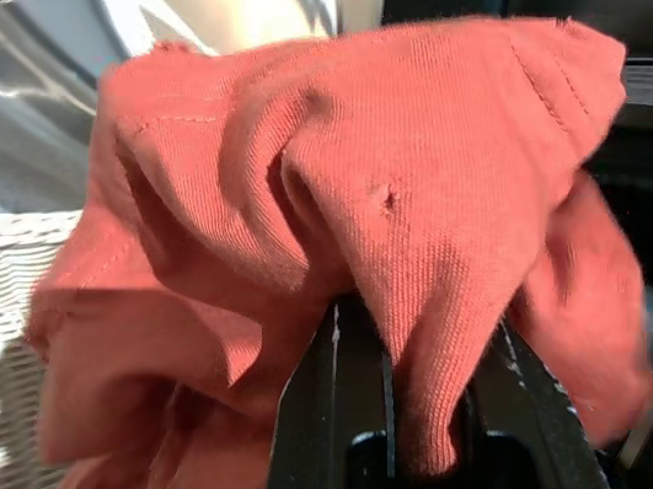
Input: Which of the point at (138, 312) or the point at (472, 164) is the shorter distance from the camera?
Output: point at (472, 164)
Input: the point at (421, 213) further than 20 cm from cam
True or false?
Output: False.
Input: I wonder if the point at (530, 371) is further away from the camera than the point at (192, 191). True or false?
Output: False.
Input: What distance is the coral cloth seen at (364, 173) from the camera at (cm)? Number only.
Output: 9.3
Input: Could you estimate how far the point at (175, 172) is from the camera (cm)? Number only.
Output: 10.2
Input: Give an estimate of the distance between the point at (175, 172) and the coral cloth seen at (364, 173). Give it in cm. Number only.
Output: 4.0
